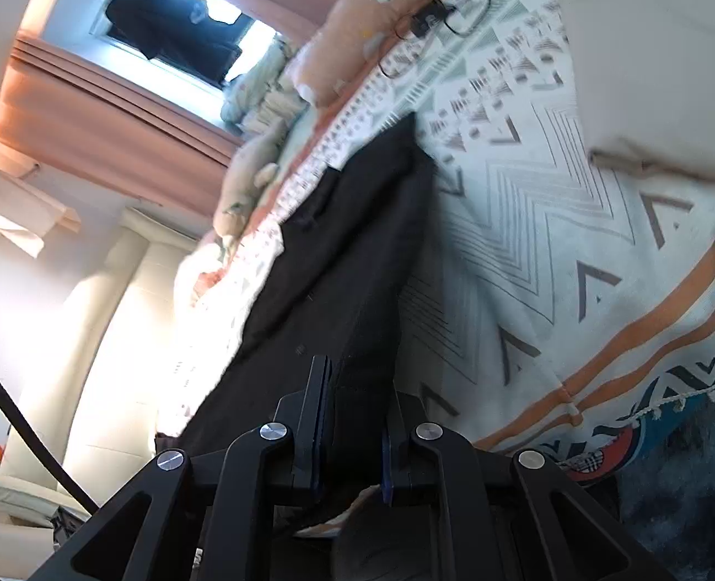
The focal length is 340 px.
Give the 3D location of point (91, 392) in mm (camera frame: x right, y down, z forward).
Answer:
(-1015, 405, 991)

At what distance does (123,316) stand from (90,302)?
0.215 m

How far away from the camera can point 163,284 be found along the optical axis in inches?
61.79

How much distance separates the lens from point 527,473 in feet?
0.209

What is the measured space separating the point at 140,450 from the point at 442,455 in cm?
130.8

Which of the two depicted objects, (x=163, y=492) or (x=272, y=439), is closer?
(x=163, y=492)

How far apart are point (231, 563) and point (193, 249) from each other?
2.055m

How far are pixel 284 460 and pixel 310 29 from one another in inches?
70.93

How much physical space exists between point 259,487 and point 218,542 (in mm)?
17

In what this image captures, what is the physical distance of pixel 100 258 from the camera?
4.781 ft

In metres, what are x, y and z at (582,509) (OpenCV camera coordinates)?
(0.047, 0.046, 0.049)

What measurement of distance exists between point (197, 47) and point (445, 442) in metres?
2.315

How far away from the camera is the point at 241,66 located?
68.19 inches

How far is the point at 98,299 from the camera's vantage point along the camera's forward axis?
1313 millimetres

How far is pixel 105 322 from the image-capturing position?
49.62 inches

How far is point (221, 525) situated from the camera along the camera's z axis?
0.048m

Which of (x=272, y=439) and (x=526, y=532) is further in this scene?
(x=272, y=439)

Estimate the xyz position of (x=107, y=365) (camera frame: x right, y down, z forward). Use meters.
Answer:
(-1.008, 0.315, 1.103)

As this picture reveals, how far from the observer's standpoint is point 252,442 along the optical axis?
0.245 feet

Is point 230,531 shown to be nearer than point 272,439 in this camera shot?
Yes

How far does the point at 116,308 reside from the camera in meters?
1.330
